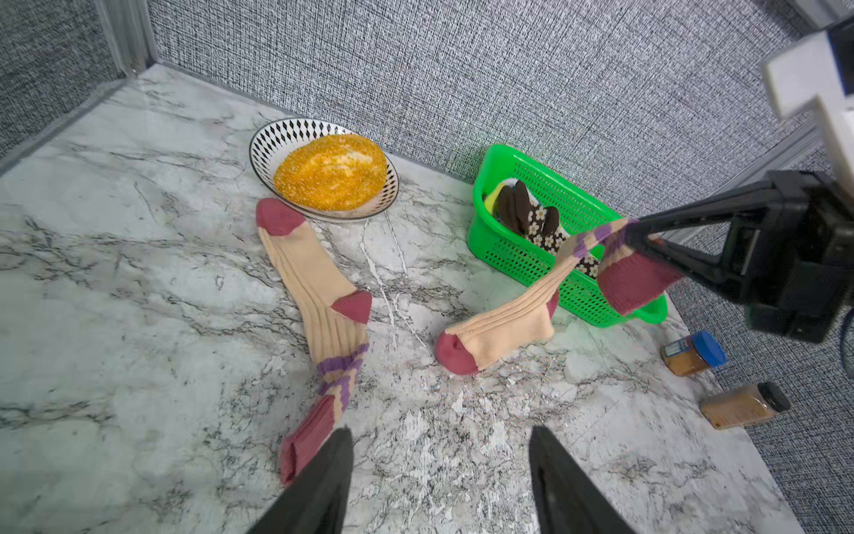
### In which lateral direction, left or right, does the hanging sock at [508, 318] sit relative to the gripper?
right

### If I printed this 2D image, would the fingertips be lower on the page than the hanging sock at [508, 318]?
yes

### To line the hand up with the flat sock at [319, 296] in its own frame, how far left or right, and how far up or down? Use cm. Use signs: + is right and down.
(-13.4, 8.9)

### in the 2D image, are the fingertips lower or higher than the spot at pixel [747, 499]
higher

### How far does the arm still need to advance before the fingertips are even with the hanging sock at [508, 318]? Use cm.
20.1

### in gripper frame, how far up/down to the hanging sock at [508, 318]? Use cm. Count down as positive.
9.8

